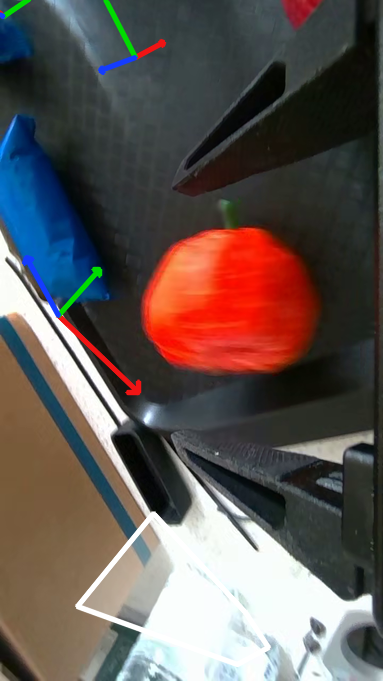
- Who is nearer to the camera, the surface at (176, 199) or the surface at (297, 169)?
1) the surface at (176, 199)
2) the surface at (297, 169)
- 2
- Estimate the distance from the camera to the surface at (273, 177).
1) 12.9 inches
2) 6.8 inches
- 2
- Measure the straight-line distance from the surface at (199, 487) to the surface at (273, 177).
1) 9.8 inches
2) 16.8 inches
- 1
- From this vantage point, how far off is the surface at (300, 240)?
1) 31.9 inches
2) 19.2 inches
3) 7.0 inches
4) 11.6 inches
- 3
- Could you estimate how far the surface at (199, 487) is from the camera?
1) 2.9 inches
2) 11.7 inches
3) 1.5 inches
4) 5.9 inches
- 2
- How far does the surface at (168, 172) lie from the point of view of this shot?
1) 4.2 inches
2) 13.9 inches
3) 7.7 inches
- 3
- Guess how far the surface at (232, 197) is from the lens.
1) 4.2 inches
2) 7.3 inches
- 2
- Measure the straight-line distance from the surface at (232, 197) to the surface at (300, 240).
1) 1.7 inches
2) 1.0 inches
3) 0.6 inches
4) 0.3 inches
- 1
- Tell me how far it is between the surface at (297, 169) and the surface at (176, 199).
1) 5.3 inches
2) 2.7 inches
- 2
